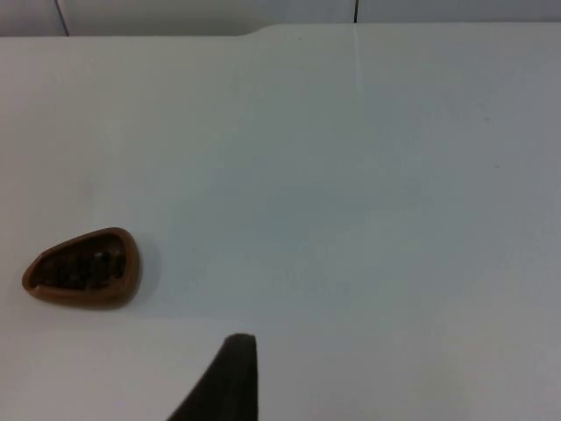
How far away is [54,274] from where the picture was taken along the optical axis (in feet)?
1.482

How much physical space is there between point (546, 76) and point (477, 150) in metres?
0.169

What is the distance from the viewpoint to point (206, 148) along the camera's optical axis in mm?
572

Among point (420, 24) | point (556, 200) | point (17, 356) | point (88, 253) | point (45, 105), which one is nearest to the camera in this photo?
point (17, 356)

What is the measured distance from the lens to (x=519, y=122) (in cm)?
58.8

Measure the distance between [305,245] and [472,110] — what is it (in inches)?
10.57

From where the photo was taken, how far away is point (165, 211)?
515 mm

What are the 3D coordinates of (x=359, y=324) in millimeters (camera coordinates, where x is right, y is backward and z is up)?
(65, -432, -79)

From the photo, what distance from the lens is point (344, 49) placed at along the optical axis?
0.689 metres

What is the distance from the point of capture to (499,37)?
69.9cm

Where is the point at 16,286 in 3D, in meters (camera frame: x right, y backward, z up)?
(-0.226, -0.464, -0.052)

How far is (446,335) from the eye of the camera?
0.423m

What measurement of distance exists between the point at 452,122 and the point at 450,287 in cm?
22.1

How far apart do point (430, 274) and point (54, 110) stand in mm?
454

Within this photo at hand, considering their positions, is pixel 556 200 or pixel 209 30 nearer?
pixel 556 200

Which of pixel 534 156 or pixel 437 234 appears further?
pixel 534 156

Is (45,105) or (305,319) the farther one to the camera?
(45,105)

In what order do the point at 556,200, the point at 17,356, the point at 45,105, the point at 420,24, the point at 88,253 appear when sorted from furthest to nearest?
the point at 420,24
the point at 45,105
the point at 556,200
the point at 88,253
the point at 17,356

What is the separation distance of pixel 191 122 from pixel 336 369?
0.330m

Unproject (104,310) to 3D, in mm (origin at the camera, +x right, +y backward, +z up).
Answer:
(-145, -445, -71)

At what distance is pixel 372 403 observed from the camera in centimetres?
39.0

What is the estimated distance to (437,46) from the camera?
68.7cm

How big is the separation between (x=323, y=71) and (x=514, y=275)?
339 mm
